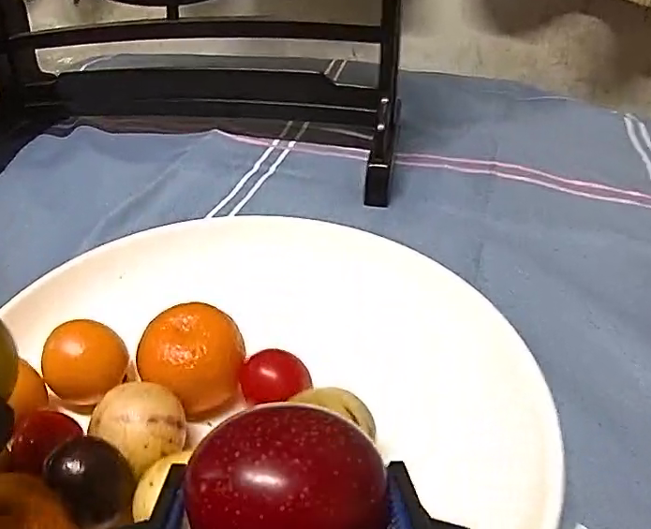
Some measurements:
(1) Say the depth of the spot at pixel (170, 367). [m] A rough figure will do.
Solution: about 0.21 m
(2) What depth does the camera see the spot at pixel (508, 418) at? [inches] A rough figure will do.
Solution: about 8 in
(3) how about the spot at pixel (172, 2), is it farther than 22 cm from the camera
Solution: yes
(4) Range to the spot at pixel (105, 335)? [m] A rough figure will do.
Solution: about 0.23 m
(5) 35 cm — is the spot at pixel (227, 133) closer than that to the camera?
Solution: no
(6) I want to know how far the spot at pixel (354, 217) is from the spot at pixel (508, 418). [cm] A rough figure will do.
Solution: about 19 cm
